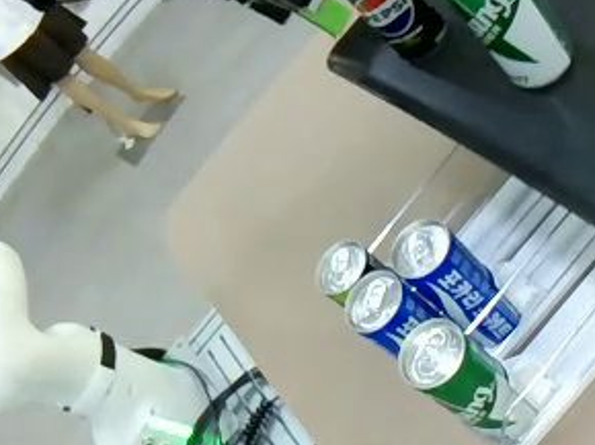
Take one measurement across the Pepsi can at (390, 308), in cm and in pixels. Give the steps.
Real size: about 4.7 cm
Edges: (369, 336), (408, 286)
Size in the image = sqrt((408 - 369)^2 + (336 - 286)^2) = 63 px
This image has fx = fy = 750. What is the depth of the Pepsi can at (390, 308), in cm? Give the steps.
Distance from the camera = focal length * real size / size in the image = 750 * 4.7 / 63 = 56.0 cm
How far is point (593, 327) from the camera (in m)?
0.600
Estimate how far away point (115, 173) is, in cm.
326.2
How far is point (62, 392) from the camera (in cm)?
88.7
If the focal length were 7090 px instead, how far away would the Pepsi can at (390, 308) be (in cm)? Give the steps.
Distance from the camera = focal length * real size / size in the image = 7090 * 4.7 / 63 = 528.9 cm
